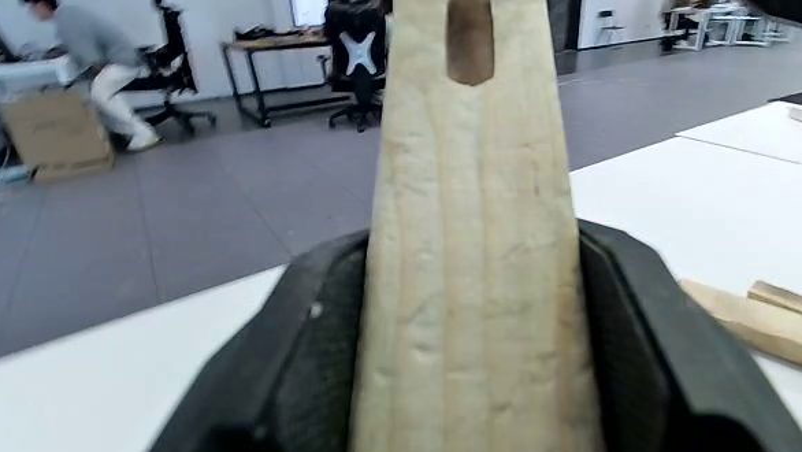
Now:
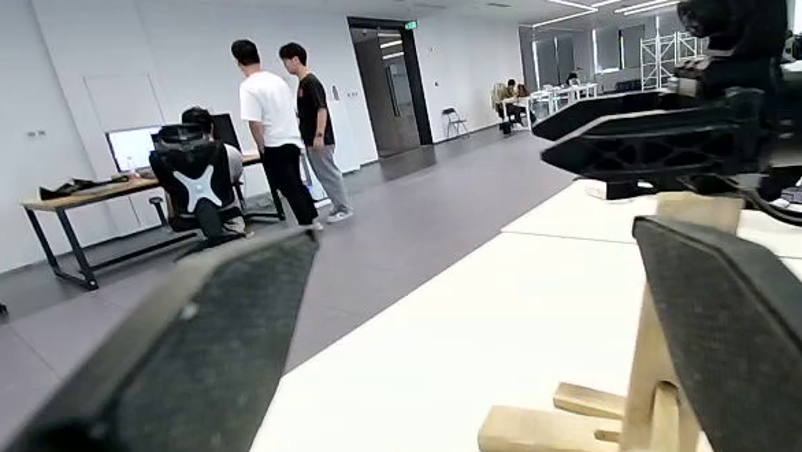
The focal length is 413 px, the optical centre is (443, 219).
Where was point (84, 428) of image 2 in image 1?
on the gripper
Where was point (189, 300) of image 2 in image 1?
on the gripper
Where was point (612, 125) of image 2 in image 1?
moved
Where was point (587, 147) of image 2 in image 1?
moved
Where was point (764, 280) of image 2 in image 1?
on the gripper
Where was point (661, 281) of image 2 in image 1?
on the gripper
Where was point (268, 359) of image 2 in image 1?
on the gripper
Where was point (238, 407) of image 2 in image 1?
on the gripper
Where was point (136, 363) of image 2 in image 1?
on the gripper
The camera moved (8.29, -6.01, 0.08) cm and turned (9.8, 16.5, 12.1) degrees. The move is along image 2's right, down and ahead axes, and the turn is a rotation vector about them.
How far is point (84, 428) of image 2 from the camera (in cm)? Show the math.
Match in image 1: it moves with the camera, so can't triangulate
Depth ≈ 4.4 cm
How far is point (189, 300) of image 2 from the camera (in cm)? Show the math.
Match in image 1: it moves with the camera, so can't triangulate
Depth ≈ 5.9 cm
